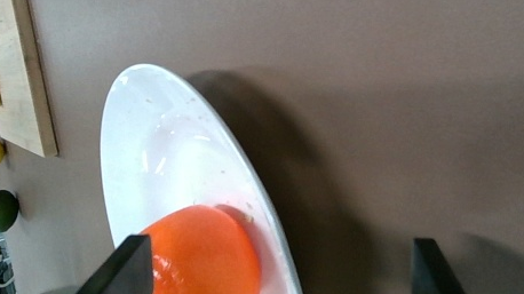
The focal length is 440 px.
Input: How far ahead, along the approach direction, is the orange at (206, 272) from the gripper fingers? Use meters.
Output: 0.040 m
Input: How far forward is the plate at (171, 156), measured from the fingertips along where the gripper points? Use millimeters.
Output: 119 mm
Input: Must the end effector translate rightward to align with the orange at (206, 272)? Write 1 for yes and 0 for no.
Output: 0
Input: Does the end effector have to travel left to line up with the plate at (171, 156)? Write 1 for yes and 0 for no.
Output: 1
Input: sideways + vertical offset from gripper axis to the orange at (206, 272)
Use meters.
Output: left 0.040 m and down 0.033 m
